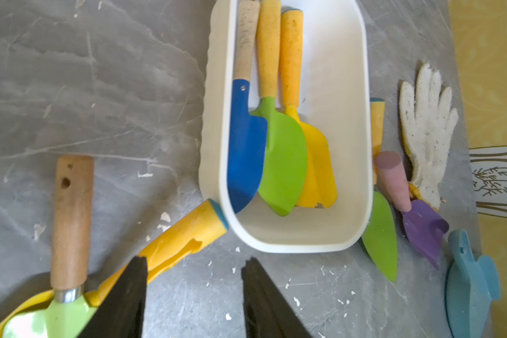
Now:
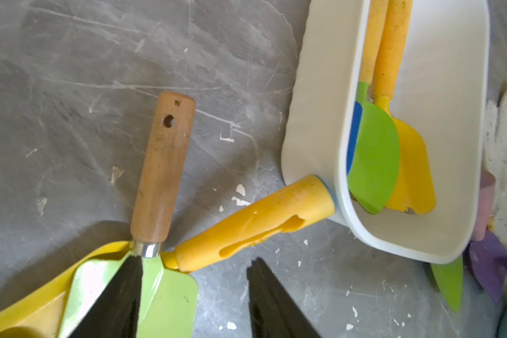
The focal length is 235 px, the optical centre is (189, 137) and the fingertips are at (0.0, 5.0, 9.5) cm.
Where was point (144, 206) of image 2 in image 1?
[56, 259]
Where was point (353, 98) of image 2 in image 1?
[226, 130]
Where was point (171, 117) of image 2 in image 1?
[66, 179]
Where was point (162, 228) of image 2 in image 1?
[77, 274]
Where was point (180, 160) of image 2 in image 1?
[83, 212]
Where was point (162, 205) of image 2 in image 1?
[72, 255]
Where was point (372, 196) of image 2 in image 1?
[282, 199]
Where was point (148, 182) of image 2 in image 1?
[56, 238]
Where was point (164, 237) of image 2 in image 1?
[82, 280]
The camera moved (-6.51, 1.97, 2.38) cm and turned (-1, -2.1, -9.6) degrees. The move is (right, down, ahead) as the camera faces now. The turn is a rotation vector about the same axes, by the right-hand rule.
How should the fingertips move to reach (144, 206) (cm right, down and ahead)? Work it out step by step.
Same point in image 1: (56, 259)
Lens distortion: small
With the camera's turn undone = (56, 259) rotated by (1, 2.1, 9.6) degrees = (51, 229)
Disparity in x = 51 - 144 = -93 px
Pixels from centre = 51 - 189 = -138 px
Depth = (focal length * move right - pixels from centre * move ahead) / disparity = (235 * (-6.51) - (-138) * 2.38) / (-93) = (-1529.85 - (-328.44)) / (-93) = -1201.41 / (-93) = 12.9 cm
Right of the camera ≈ -2.4 cm
Down from the camera ≈ 3.6 cm
From the fingertips = (right, down, depth) - fingertips = (-2.4, 3.6, 12.9) - (0.0, 5.0, 9.5) = (-2.4, -1.4, 3.4) cm
Would the fingertips close on that exact spot? no
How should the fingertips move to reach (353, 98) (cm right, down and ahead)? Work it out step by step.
Same point in image 1: (226, 130)
Lens distortion: small
With the camera's turn undone = (226, 130) rotated by (1, 2.1, 9.6) degrees = (236, 133)
Disparity in x = 236 - 353 = -117 px
Pixels from centre = 236 - 189 = 47 px
Depth = (focal length * move right - pixels from centre * move ahead) / disparity = (235 * (-6.51) - 47 * 2.38) / (-117) = (-1529.85 - 111.86) / (-117) = -1641.71 / (-117) = 14.0 cm
Right of the camera = (x - centre x) * depth / focal length = (353 - 189) * 14.0 / 235 = 9.8 cm
Down from the camera = (y - centre y) * depth / focal length = (98 - 137) * 14.0 / 235 = -2.3 cm
From the fingertips = (right, down, depth) - fingertips = (9.8, -2.3, 14.0) - (0.0, 5.0, 9.5) = (9.8, -7.3, 4.5) cm
Would the fingertips close on that exact spot? no
